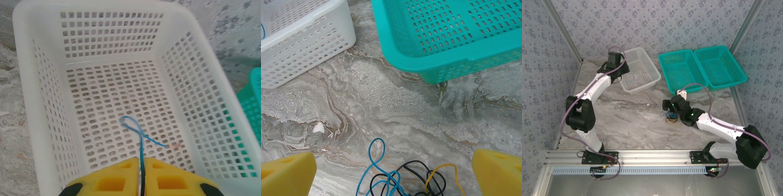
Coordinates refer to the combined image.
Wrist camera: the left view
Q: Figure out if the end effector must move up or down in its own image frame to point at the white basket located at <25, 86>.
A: Move up in the image.
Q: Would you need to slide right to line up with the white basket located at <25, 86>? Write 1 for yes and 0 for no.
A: 0
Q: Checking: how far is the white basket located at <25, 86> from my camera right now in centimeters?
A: Somewhere near 16.0 cm.
